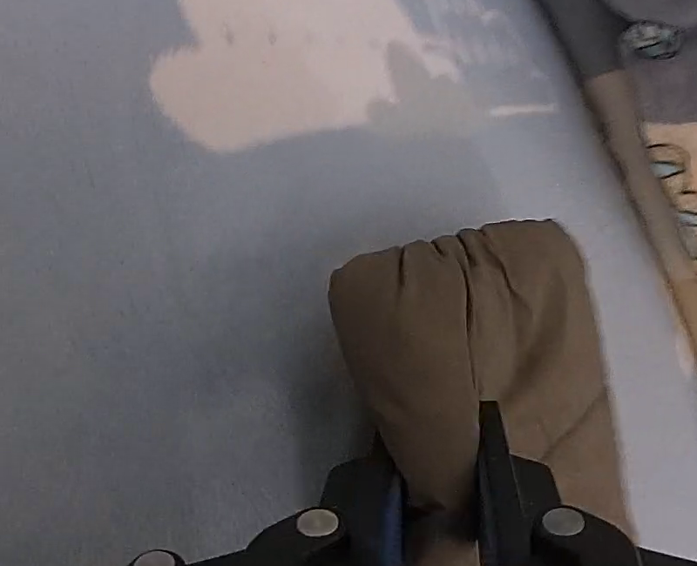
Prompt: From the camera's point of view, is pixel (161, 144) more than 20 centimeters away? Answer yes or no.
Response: no

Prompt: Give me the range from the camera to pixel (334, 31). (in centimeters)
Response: around 19.2 centimeters

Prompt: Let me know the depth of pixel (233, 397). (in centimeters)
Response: around 12.4 centimeters

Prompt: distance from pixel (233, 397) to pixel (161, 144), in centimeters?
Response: around 6.7 centimeters

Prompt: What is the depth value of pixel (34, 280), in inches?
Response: around 4.0 inches

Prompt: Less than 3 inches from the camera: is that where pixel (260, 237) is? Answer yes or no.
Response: no

